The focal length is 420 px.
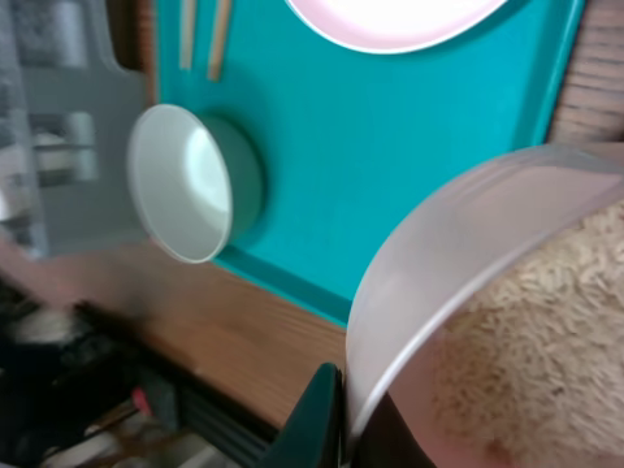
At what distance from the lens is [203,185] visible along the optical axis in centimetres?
37.8

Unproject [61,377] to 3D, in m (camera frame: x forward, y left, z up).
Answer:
(0.466, 0.264, -0.152)

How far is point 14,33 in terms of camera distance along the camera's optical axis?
31.9 cm

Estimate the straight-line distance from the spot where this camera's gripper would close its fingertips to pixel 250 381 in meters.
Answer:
0.360

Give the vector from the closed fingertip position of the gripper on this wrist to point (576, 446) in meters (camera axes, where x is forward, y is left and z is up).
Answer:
(0.027, -0.073, -0.031)

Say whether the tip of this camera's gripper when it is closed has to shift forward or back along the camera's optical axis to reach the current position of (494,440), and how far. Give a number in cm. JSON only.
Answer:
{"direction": "forward", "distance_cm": 3.4}

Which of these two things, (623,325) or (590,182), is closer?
(590,182)

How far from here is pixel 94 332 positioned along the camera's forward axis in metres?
0.564

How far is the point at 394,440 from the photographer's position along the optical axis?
6.0cm

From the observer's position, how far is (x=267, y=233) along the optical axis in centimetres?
35.2

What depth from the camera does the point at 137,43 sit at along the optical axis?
39.3 cm

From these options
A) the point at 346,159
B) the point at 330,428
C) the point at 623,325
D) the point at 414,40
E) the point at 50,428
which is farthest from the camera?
the point at 50,428

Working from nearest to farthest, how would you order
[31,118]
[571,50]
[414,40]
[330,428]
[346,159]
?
[330,428], [571,50], [414,40], [346,159], [31,118]

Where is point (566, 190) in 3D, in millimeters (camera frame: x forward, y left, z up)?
(69, -43, 7)

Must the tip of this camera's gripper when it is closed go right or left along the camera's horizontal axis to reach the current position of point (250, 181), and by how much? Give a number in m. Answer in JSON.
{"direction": "left", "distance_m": 0.052}

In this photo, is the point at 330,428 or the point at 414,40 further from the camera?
the point at 414,40

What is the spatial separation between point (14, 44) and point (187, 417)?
15.74 inches

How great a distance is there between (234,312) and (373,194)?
205mm

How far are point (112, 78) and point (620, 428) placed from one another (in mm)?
416

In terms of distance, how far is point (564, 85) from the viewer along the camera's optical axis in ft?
0.648

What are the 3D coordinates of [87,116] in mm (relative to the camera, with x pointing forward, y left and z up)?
(372, 190, 100)

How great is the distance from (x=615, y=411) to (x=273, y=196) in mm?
262

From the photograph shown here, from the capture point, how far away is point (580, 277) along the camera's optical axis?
11.6 cm

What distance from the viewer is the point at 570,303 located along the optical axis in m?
0.120

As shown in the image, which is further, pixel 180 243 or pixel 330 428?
pixel 180 243

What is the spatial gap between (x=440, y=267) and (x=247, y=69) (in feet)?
0.940

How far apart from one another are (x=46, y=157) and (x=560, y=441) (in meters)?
0.398
